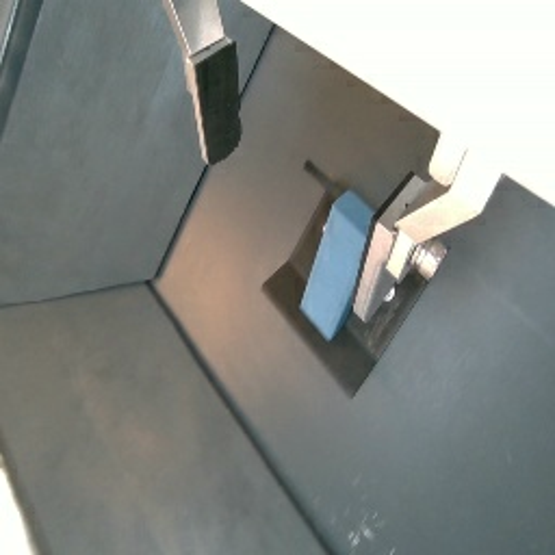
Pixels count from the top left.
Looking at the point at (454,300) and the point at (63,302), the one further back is the point at (63,302).
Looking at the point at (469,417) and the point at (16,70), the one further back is the point at (16,70).
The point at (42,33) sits 34.5 cm from the camera.
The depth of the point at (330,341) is 32.5 cm.
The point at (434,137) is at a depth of 30.8 cm.
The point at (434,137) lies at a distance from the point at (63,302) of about 45.7 cm.
